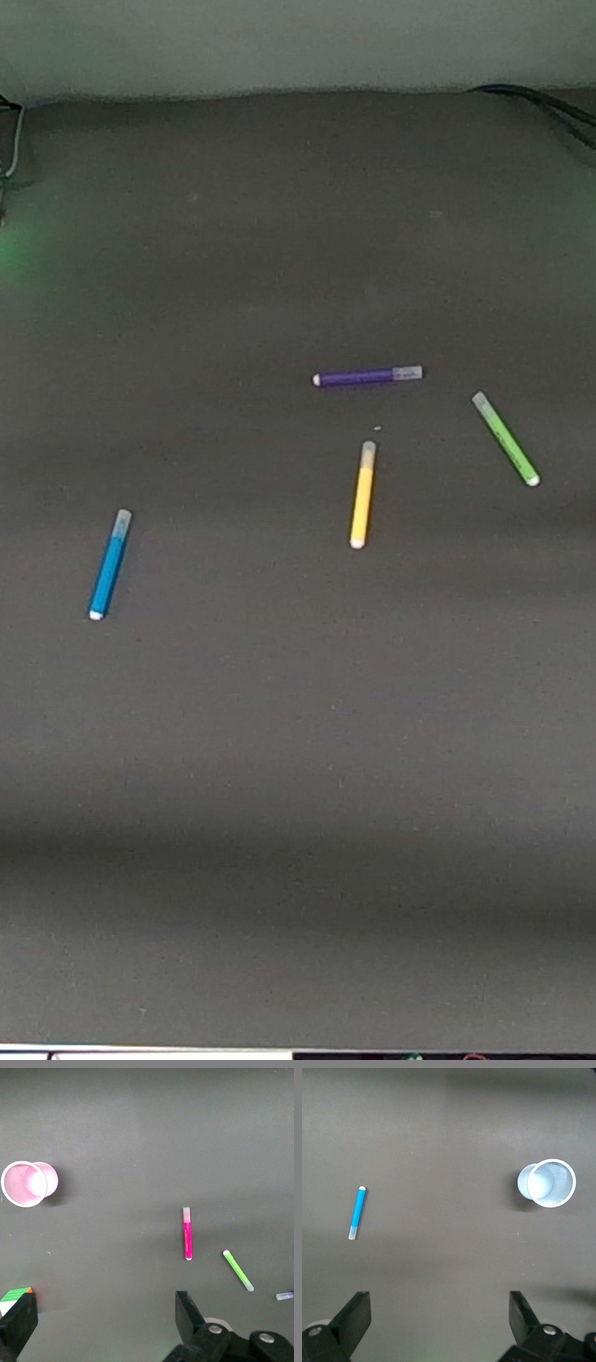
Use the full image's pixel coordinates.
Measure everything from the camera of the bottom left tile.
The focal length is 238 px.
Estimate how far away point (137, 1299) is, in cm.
63.3
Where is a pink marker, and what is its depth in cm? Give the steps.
Pixel: (188, 1234)
Edges: (186, 1207), (189, 1259)
Apparent span = sqrt((189 - 186)**2 + (1259 - 1207)**2) = 52 px
Actual span ~ 13.3 cm
Depth = focal length * actual span / apparent span = 238 * 13.3 / 52 = 60.9 cm
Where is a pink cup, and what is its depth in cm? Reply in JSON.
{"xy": [28, 1184], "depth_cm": 54.9}
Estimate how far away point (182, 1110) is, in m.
0.514
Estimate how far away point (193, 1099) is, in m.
0.508
